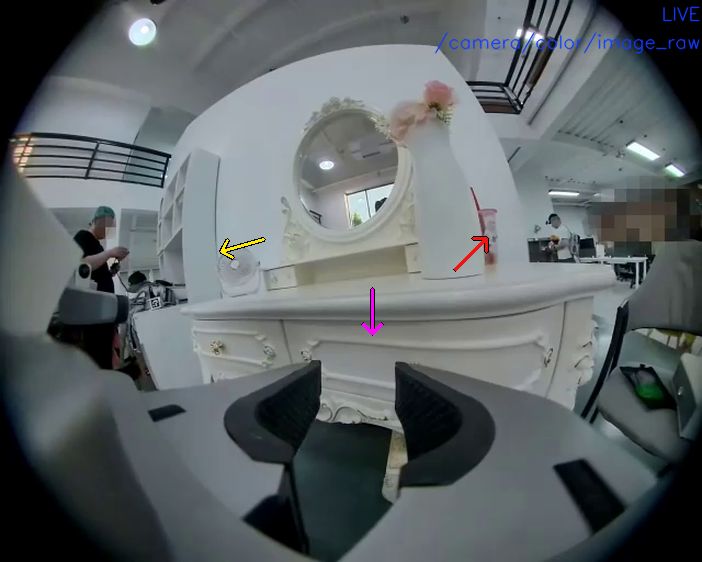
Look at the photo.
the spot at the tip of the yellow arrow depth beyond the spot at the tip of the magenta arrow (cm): 78.7
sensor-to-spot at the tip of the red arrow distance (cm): 33.9
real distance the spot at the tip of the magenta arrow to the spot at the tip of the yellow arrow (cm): 126.1
